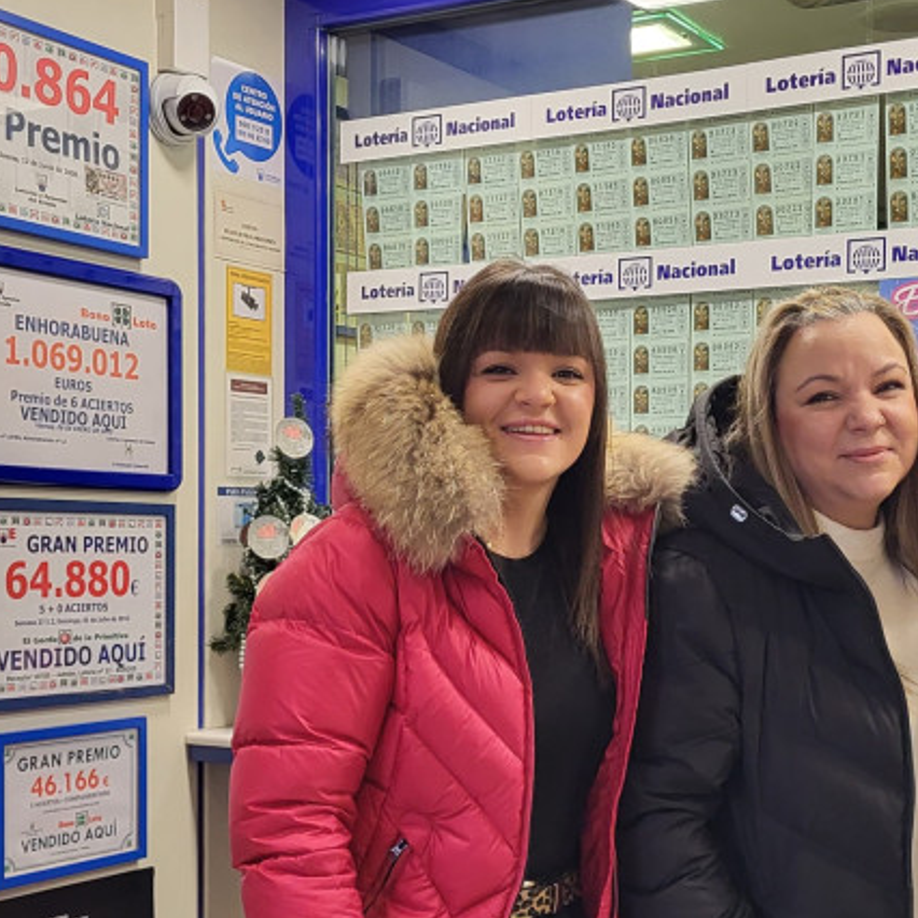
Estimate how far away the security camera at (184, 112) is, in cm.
298.2
